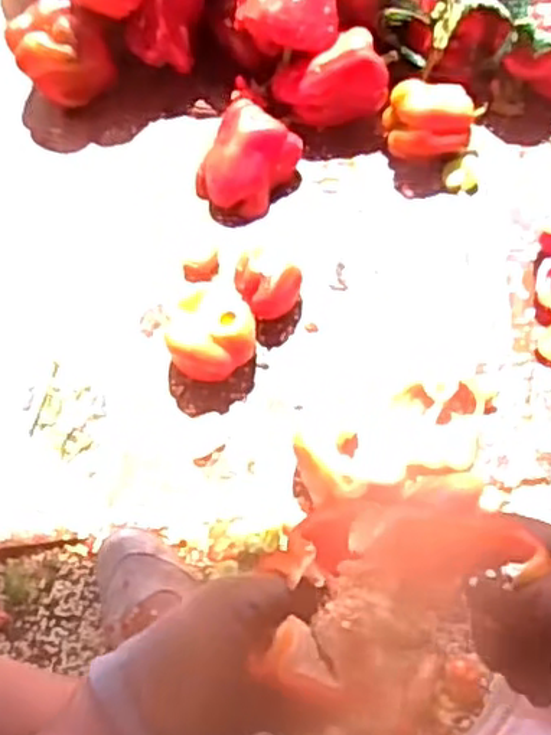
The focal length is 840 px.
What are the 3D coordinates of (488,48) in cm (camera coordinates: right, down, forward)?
(23.1, -34.0, 94.9)

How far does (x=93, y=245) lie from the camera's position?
946 mm

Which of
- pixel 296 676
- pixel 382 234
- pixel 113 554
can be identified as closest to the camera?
pixel 296 676

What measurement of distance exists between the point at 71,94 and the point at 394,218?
37.5cm

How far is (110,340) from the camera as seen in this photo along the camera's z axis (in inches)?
34.49

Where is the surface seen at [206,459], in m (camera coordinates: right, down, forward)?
(-0.067, 0.091, 0.814)

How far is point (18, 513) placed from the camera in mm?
801

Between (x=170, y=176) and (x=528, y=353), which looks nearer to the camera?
(x=528, y=353)

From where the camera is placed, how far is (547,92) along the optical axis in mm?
953

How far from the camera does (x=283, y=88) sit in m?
0.964

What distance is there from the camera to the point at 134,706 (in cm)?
38.1

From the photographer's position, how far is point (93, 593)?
2.554 ft

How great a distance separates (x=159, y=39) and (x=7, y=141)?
208 millimetres

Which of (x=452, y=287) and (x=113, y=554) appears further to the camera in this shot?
(x=452, y=287)

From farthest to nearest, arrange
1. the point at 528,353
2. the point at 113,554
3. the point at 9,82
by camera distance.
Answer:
the point at 9,82
the point at 528,353
the point at 113,554

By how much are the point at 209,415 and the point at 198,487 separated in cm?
7.4

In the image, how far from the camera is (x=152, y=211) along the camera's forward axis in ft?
3.147

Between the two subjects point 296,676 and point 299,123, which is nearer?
point 296,676

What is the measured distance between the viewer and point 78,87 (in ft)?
3.124

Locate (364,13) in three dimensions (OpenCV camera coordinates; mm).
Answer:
(95, -371, 941)

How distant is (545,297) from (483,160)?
0.635 feet

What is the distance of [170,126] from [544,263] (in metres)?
0.451

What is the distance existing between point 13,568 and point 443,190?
59.8cm
